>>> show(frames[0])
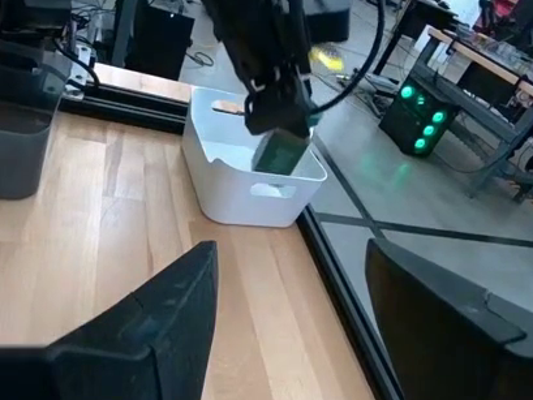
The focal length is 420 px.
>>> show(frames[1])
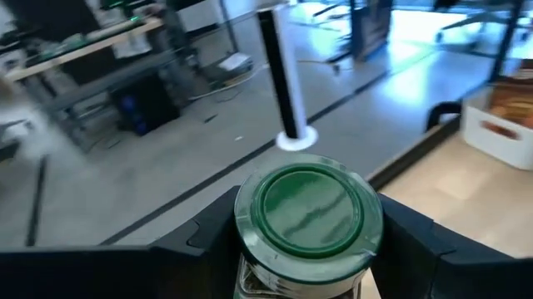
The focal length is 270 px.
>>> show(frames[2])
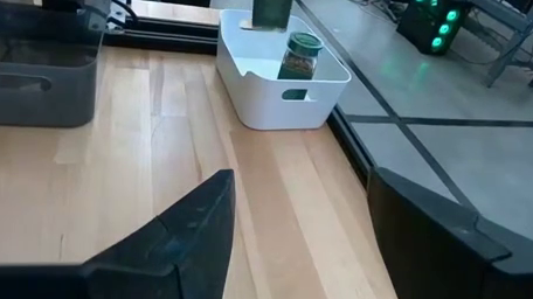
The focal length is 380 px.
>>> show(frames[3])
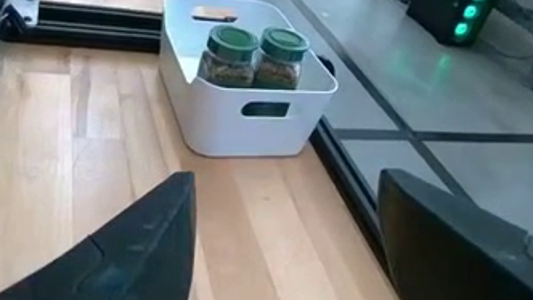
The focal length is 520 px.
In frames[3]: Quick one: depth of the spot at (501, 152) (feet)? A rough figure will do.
8
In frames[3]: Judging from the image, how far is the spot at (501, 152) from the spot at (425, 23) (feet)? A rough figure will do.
5
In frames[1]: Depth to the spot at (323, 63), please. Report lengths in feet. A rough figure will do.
10
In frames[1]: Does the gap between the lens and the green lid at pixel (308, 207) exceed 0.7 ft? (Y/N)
N
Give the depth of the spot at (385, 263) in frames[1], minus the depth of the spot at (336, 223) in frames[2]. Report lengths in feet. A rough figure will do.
-1
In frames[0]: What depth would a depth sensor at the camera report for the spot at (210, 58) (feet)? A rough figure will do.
12
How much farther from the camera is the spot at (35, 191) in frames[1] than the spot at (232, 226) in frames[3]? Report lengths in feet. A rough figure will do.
6
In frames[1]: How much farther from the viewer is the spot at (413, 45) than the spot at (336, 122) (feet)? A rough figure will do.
2
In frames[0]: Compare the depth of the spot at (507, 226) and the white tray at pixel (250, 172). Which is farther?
spot at (507, 226)
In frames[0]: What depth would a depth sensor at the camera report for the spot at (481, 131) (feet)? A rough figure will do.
12
